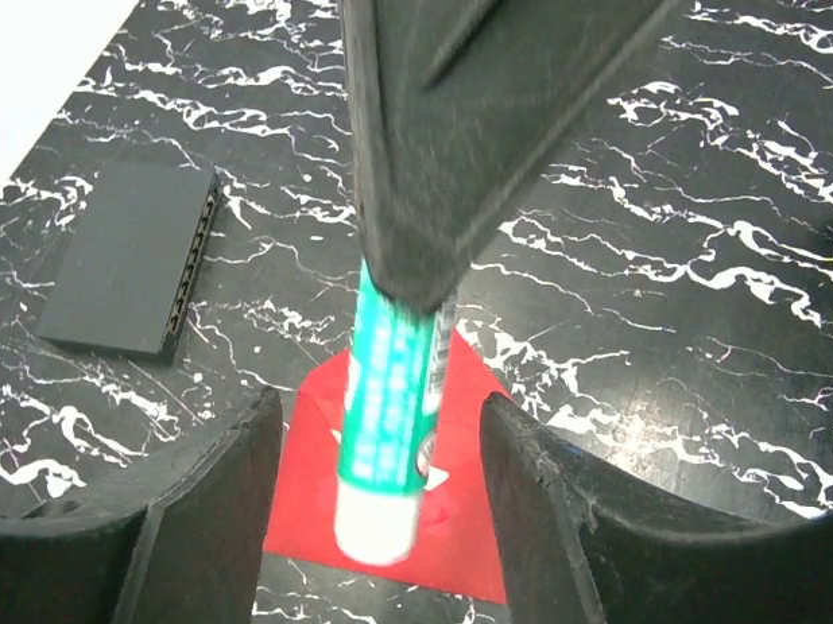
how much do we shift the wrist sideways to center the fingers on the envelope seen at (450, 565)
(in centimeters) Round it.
Right 4 centimeters
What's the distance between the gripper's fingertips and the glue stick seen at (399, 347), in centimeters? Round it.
5 centimeters
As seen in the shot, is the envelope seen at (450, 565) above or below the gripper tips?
Below
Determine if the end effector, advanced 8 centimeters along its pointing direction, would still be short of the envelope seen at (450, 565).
No
